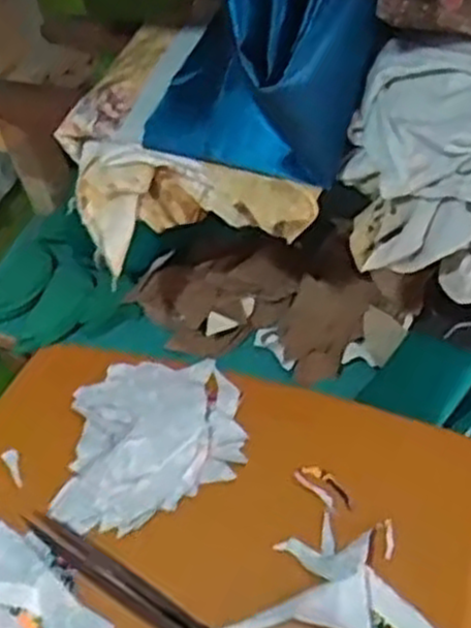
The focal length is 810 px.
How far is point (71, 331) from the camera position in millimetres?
994

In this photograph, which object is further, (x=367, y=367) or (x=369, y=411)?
(x=367, y=367)

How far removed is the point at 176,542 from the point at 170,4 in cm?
56.6

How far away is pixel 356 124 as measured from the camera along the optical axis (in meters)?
0.685

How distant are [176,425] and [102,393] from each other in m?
0.088

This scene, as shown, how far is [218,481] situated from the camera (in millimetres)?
724

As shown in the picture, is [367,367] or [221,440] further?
[367,367]

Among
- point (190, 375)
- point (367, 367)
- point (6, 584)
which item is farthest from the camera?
point (367, 367)

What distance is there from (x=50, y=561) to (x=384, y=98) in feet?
1.538

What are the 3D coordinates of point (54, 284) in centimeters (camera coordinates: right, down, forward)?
(-22.0, -3.8, 102.5)

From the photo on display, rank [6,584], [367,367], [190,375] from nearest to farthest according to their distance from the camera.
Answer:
[6,584] → [190,375] → [367,367]

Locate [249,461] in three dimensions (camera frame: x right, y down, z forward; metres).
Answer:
(0.014, 0.127, 0.731)

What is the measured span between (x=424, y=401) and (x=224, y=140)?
1.080 ft

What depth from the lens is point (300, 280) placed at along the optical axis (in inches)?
38.52

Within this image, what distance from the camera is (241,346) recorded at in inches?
37.28

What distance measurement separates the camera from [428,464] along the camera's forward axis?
72.1 cm

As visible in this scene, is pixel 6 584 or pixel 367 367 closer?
pixel 6 584

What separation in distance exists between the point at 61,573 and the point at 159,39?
499 millimetres

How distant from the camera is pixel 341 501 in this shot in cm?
68.9

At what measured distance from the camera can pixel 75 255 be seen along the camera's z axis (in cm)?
103.1

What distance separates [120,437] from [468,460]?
0.308 metres

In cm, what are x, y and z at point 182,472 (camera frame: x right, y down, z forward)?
(-4.4, 13.4, 72.4)

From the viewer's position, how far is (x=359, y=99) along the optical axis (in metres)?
0.687
